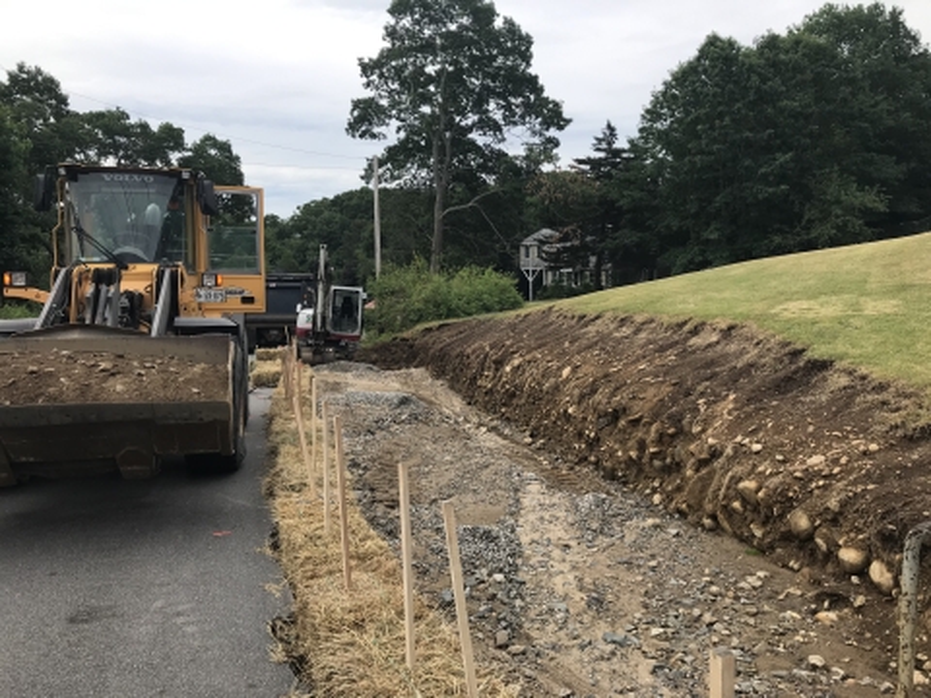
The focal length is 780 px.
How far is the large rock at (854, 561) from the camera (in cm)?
550.8
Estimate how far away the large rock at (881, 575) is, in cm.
525.4
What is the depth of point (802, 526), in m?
6.102
